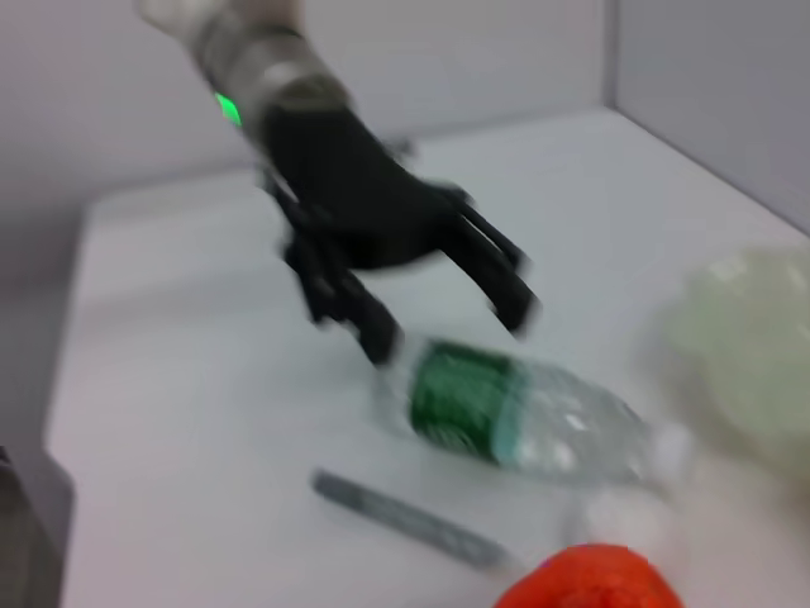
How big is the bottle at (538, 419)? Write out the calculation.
True size ≈ 17.6 cm
Opposite edges: (377, 373), (687, 462)
Size in pixels = √((687 − 377)² + (462 − 373)²) = 323 px
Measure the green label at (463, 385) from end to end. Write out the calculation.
True size ≈ 5.8 cm
Opposite edges: (447, 448), (473, 350)
Size in pixels = √((473 − 447)² + (448 − 350)²) = 101 px
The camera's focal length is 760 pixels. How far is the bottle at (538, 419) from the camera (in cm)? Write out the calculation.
Depth = focal length × true size ÷ size in pixels = 760 × 17.6 ÷ 323 = 41.4 cm
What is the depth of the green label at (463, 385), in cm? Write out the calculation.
Depth = focal length × true size ÷ size in pixels = 760 × 5.8 ÷ 101 = 43.6 cm
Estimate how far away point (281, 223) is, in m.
0.728
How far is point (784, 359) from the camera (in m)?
0.500
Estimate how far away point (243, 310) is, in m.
0.605
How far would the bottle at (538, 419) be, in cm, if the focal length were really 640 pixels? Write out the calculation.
Depth = focal length × true size ÷ size in pixels = 640 × 17.6 ÷ 323 = 34.9 cm
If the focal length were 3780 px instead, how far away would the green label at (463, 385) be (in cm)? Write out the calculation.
Depth = focal length × true size ÷ size in pixels = 3780 × 5.8 ÷ 101 = 217.1 cm
